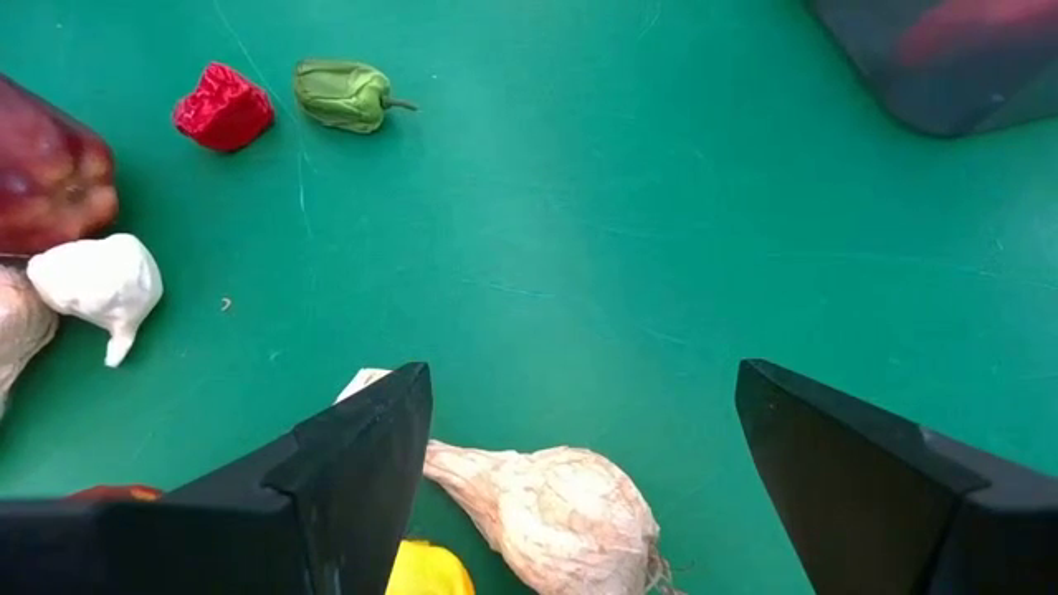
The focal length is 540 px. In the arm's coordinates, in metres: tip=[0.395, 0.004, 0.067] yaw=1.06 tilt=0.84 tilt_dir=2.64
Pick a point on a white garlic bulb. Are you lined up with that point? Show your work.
White garlic bulb: pixel (554, 506)
Where the gripper would land if it went straight down: (569, 442)
Gap right in the image ≈ -0.005 m
Gap up in the image ≈ -0.018 m
Image right, in the arm's axes = (cos(yaw), sin(yaw)) = (cos(1.06), sin(1.06)) = (0.489, 0.872)
Image up, in the arm's axes = (-sin(yaw), cos(yaw)) = (-0.872, 0.489)
Move = gap right × image right + gap up × image up = -0.005 × (0.489, 0.872) + (-0.018) × (-0.872, 0.489) = (0.013, -0.013) m
New position = tip + move = (0.395, 0.004) + (0.013, -0.013) = (0.408, -0.009) m
Length of the move = √(0.013² + (-0.013)²) = 0.018 m
Lined up (within 0.02 m)? 0.018 < 0.02, so yes
